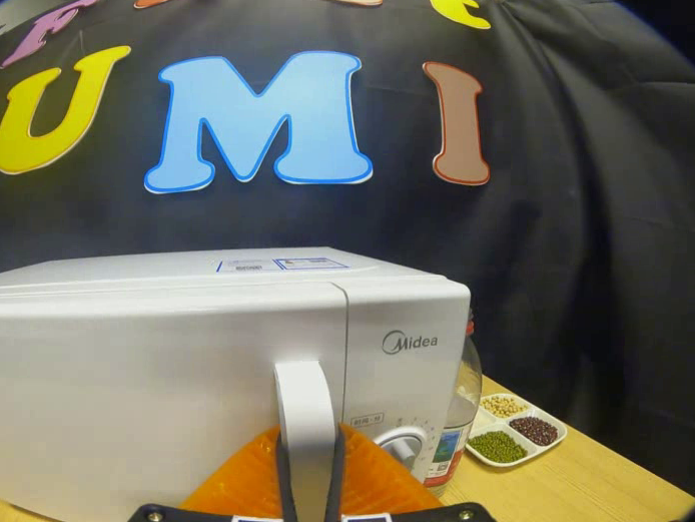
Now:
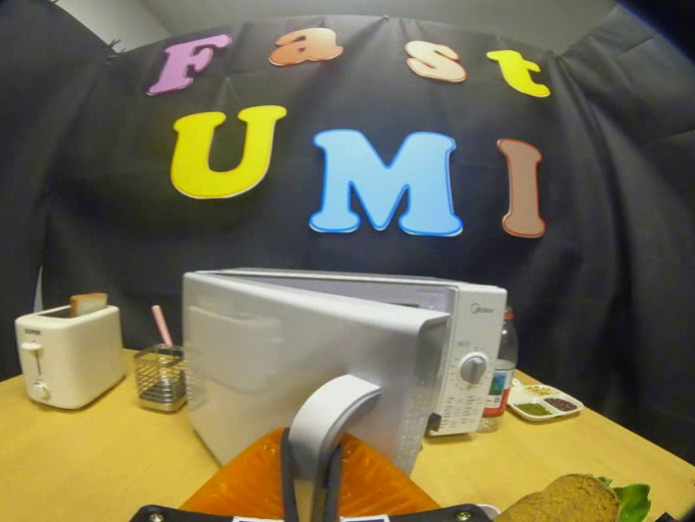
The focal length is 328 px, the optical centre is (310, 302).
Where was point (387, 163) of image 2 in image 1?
[258, 90]
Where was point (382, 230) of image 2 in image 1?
[248, 182]
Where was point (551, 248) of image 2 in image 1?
[498, 201]
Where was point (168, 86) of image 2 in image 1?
[21, 55]
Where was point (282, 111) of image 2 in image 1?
[126, 50]
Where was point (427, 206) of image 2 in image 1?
[317, 143]
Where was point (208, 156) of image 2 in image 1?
[32, 120]
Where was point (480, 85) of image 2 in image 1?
[400, 11]
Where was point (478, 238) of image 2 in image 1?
[396, 192]
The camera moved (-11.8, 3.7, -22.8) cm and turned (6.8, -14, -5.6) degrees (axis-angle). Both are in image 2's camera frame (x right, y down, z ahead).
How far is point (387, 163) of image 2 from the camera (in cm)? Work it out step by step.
Same point in image 1: (258, 90)
Lens distortion: too large to triangulate
Depth by eye ≈ 68.0 cm
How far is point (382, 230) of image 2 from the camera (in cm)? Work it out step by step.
Same point in image 1: (248, 182)
Lens distortion: too large to triangulate
Depth by eye ≈ 69.1 cm
